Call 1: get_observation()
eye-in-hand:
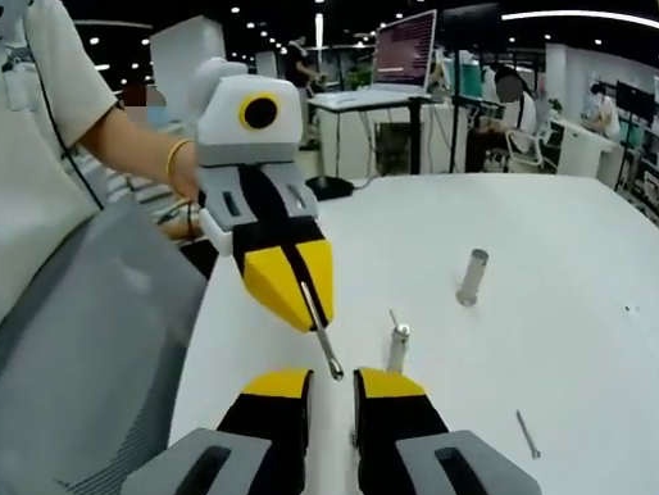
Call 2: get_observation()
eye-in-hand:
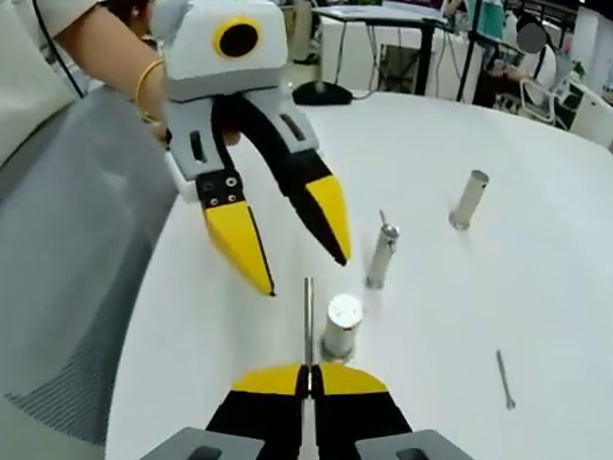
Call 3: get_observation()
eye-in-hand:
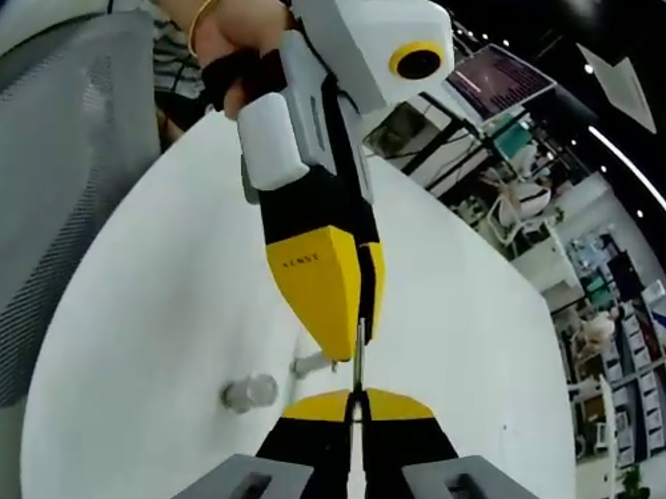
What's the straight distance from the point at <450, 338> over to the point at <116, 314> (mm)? 399
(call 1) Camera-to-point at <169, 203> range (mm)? 811
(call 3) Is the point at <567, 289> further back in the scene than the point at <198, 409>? Yes.
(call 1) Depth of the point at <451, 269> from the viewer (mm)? 322
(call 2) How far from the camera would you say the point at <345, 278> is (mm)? 232
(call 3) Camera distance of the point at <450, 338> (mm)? 368
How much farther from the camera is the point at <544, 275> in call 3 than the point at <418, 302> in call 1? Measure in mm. 2479
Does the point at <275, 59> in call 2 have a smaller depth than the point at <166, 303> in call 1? Yes.
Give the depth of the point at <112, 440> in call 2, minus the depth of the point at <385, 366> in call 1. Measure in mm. -98
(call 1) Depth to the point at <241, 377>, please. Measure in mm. 223
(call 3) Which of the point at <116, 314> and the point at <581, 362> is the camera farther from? point at <581, 362>
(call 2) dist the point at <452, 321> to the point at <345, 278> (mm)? 98
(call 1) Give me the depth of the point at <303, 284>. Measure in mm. 135
